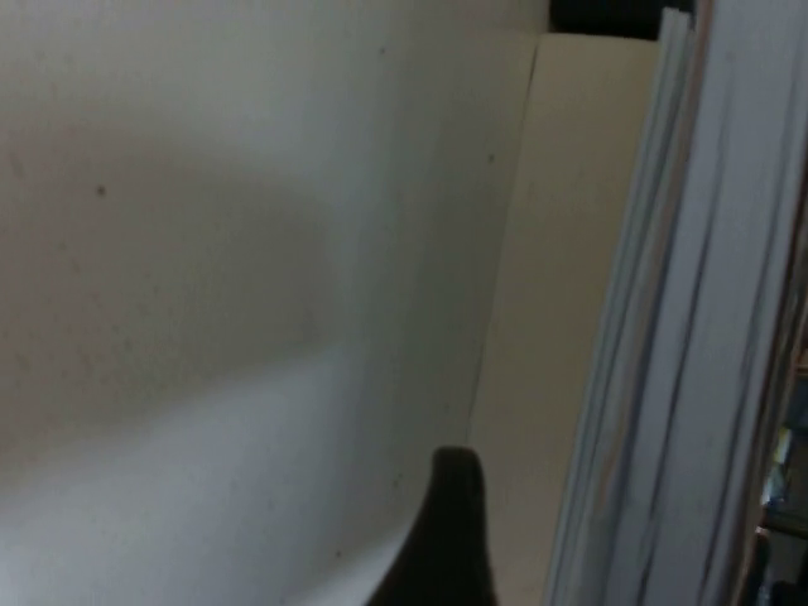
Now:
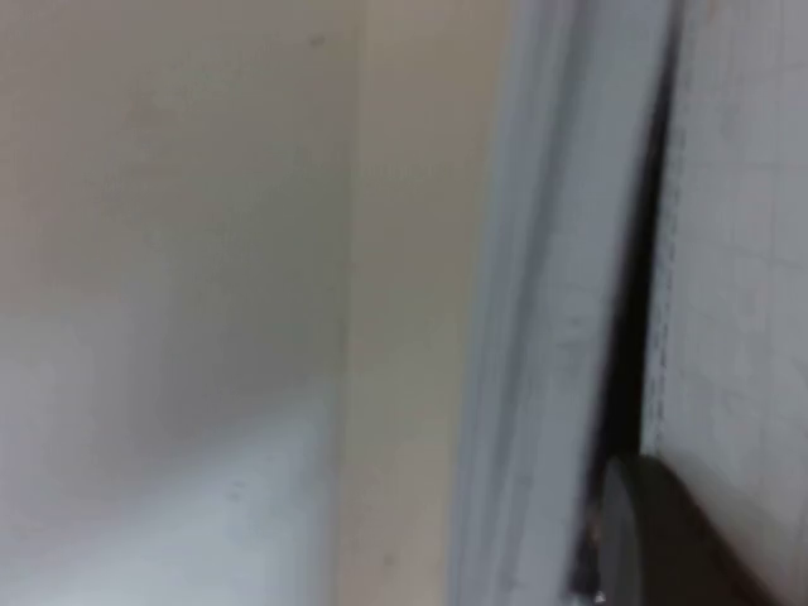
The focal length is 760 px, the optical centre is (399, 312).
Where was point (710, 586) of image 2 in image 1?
on the gripper
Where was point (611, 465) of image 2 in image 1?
on the gripper
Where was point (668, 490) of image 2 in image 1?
on the gripper
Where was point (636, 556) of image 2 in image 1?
on the gripper
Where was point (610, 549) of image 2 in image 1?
on the gripper
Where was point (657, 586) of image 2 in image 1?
on the gripper
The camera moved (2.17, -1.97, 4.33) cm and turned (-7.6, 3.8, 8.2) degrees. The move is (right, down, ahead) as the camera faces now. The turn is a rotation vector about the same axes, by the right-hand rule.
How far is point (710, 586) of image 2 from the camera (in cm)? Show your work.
In image 1: it moves with the camera, so can't triangulate
Depth ≈ 7.5 cm
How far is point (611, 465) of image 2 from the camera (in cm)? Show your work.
In image 1: it moves with the camera, so can't triangulate
Depth ≈ 10.8 cm
